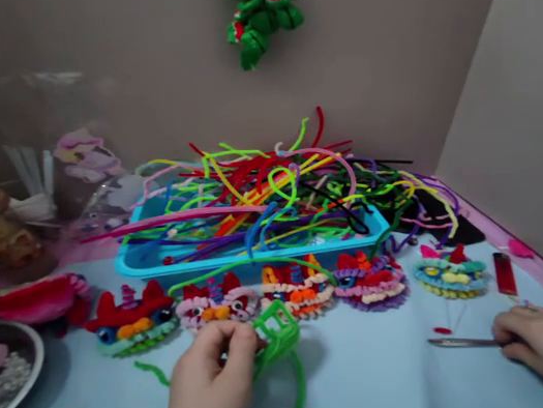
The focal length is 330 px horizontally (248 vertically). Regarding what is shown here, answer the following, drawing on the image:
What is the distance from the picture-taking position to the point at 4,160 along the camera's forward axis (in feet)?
1.74

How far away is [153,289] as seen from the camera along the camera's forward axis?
1.355 feet

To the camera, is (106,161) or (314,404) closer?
(314,404)

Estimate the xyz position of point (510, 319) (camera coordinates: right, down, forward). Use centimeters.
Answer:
(24.7, 15.9, 32.0)

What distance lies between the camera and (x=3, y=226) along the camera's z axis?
0.45m

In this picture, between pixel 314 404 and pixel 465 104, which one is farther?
pixel 465 104

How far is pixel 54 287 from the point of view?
40.8 centimetres

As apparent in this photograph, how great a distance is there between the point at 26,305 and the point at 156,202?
0.24 m

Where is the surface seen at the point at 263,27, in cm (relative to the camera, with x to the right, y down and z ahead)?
(-0.8, -26.5, 35.5)

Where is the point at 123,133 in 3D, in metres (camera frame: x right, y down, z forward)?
(-0.222, -0.144, 0.513)

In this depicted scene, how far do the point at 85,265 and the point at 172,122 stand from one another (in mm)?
313

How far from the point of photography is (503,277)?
422 millimetres

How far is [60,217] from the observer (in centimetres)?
57.8

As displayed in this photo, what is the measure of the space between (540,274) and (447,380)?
0.804 feet

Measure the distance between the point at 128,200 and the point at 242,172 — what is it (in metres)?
0.22

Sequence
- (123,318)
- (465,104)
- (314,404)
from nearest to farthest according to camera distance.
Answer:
(314,404) → (123,318) → (465,104)

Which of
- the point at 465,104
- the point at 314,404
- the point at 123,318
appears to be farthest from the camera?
the point at 465,104

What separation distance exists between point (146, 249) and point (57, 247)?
0.22 m

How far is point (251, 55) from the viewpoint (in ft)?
1.23

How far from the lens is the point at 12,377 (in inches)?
14.95

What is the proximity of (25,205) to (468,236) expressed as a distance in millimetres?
694

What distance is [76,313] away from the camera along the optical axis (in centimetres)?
42.6

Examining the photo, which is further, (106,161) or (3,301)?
(106,161)
